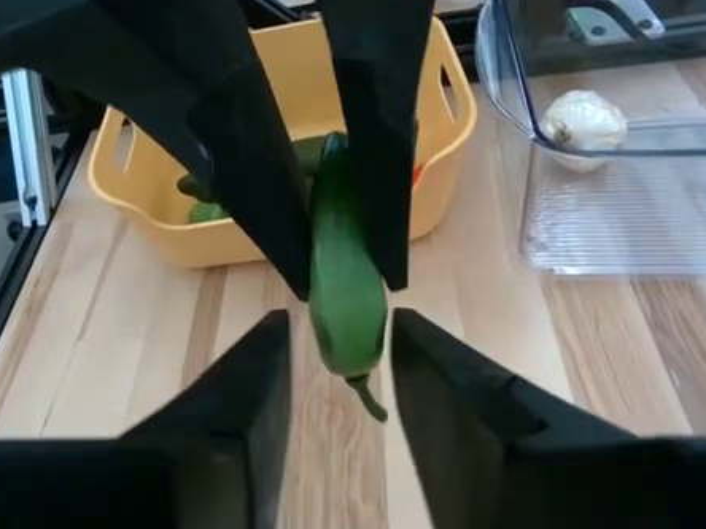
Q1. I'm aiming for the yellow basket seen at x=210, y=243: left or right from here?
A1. left

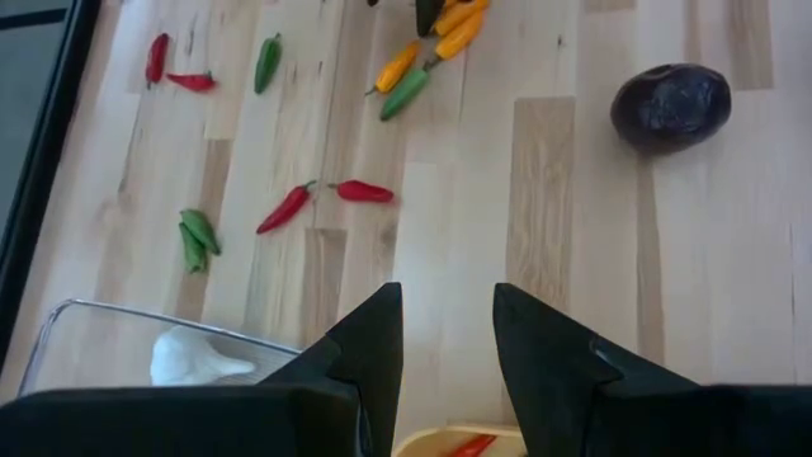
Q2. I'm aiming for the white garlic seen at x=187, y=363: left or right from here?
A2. left

